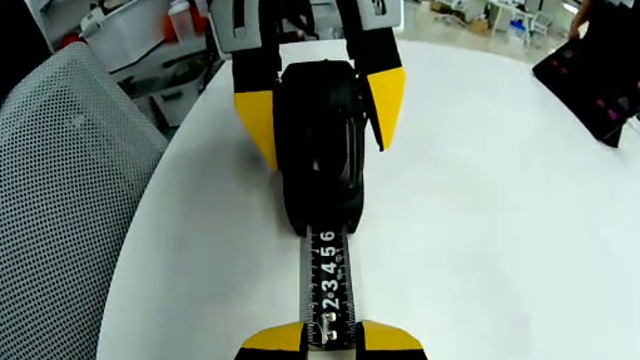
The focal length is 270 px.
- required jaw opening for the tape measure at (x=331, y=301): 22 mm
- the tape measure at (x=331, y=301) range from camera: 124 mm
